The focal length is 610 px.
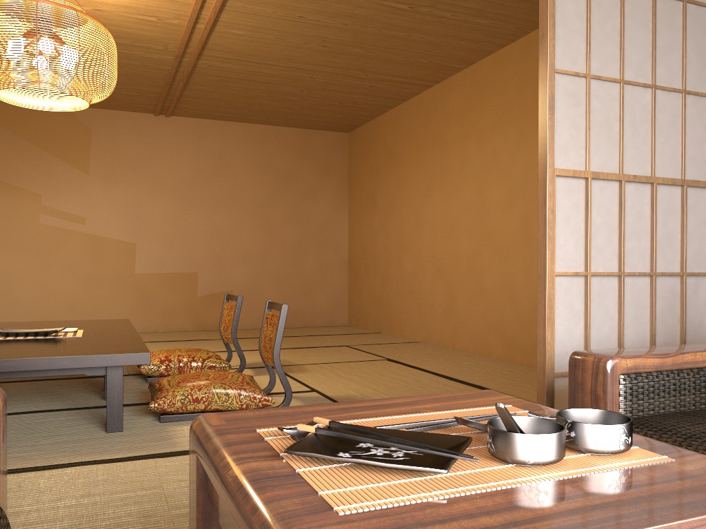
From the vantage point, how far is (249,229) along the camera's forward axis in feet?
24.4

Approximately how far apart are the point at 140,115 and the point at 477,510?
717 cm

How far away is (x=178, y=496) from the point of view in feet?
6.27

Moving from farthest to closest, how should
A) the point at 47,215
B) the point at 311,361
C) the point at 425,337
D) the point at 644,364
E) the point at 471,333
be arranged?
the point at 47,215 → the point at 425,337 → the point at 471,333 → the point at 311,361 → the point at 644,364

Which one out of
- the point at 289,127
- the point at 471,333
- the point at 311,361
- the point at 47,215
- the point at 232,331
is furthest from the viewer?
the point at 289,127

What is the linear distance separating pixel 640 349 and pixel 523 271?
3287mm

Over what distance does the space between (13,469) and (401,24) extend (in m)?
3.72

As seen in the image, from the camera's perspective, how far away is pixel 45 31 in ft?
11.2

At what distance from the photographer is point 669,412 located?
4.48 ft

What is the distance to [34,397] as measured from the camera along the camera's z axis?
11.2 feet

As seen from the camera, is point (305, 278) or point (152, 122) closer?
point (152, 122)

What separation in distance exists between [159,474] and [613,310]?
7.45 ft

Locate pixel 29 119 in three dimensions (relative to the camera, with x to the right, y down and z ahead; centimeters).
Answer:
(-344, -167, 650)

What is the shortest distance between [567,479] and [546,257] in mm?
1215

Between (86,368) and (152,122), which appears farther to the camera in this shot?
(152,122)

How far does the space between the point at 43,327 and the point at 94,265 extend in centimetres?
318

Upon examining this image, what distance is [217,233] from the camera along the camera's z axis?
7.28m

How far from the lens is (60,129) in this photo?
6.61m

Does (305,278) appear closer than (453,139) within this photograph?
No

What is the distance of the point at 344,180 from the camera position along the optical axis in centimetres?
789

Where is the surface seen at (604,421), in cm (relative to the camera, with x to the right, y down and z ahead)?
(31, 18, 75)

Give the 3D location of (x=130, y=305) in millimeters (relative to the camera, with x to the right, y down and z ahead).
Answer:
(-2512, 325, 6905)

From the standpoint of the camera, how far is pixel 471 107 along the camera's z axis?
5.29 m
